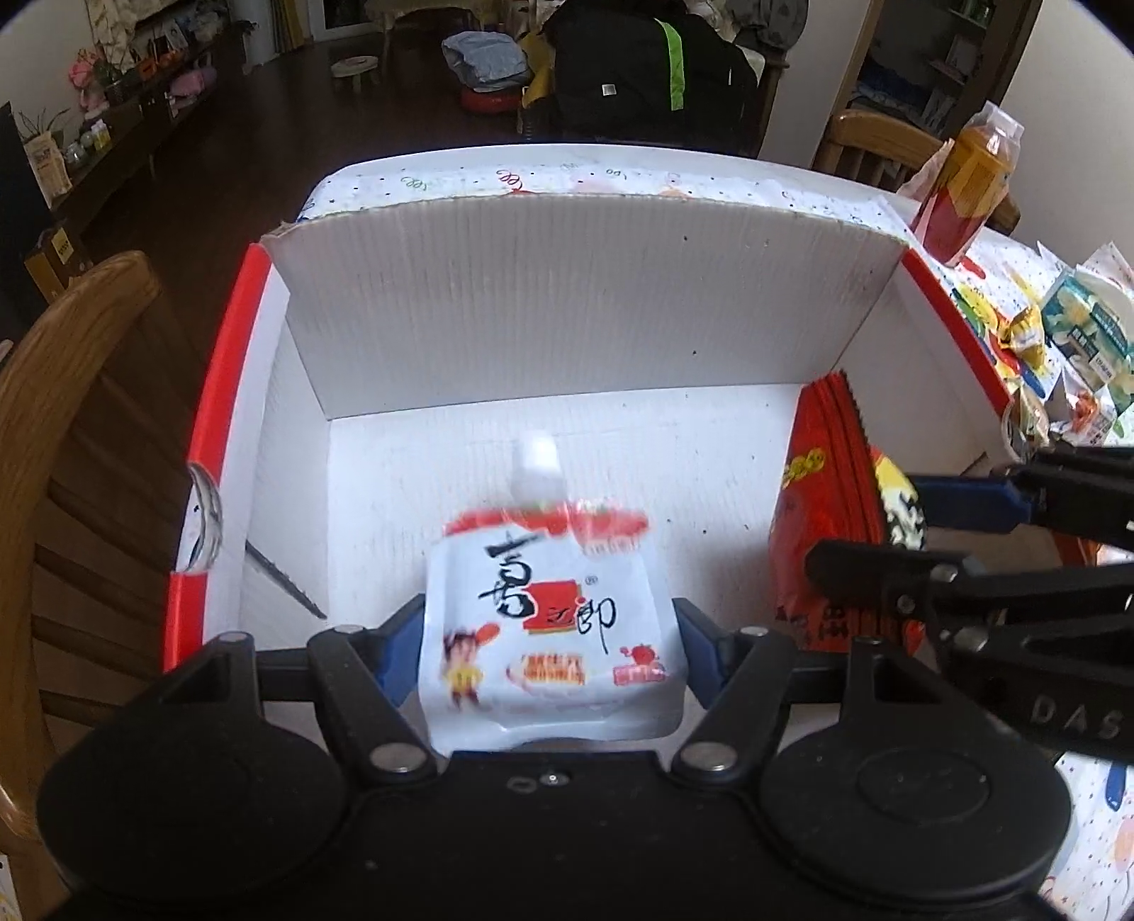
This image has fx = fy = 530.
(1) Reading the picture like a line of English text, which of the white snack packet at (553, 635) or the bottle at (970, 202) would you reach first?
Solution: the white snack packet
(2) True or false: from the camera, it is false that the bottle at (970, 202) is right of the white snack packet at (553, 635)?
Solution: false
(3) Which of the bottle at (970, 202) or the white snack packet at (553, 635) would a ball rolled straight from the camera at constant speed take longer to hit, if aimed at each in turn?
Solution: the bottle
